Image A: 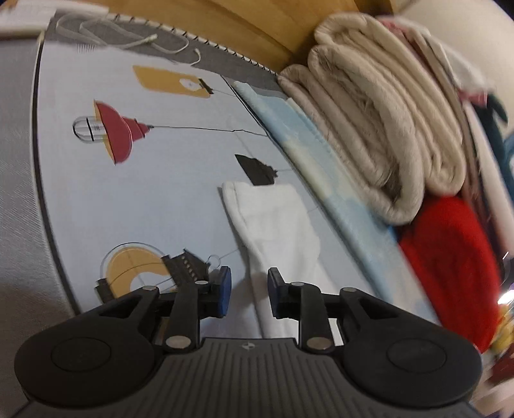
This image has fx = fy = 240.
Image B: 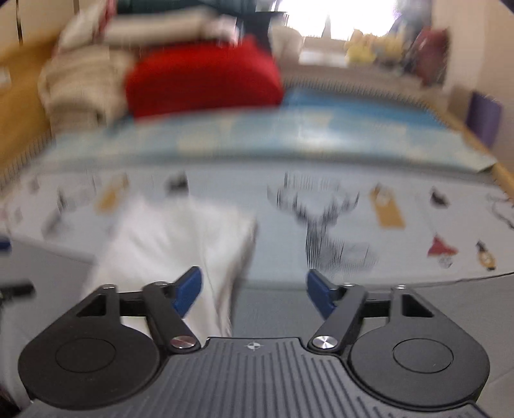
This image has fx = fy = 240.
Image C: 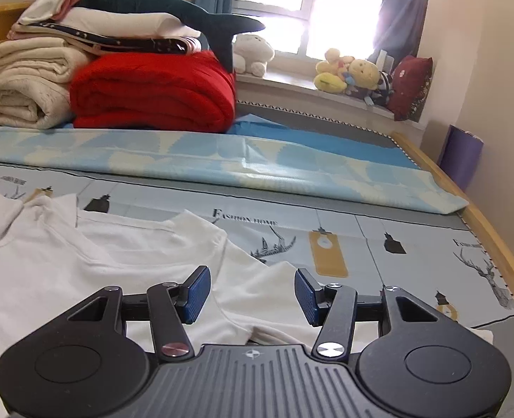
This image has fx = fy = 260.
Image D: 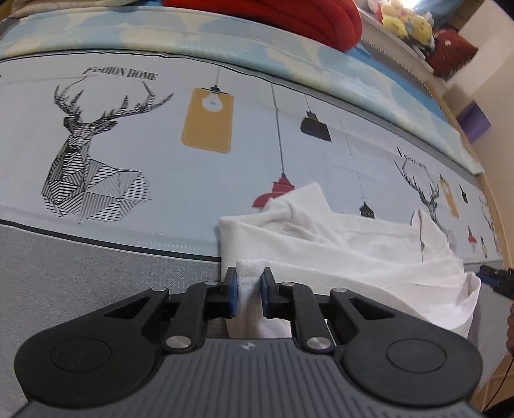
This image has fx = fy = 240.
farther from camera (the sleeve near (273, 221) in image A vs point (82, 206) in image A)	sleeve near (273, 221) in image A
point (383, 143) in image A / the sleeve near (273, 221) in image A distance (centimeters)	45.2
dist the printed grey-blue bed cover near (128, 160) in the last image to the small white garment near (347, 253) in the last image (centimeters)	25.7
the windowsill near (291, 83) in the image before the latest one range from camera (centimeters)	120.2
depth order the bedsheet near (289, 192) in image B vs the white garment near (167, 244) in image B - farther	bedsheet
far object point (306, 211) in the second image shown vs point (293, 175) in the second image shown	point (293, 175) in the second image shown
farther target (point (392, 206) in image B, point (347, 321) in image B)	point (392, 206) in image B
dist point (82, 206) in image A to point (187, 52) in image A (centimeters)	41.9
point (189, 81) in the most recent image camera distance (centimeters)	31.4
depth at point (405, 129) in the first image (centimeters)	45.9
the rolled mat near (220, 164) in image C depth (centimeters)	66.4
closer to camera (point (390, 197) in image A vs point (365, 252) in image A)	point (365, 252) in image A
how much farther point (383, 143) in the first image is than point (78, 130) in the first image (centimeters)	35.9
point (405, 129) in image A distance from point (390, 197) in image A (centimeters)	17.4
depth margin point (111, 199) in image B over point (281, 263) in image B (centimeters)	14.1
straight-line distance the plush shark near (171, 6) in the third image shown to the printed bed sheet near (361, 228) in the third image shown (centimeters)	99.7
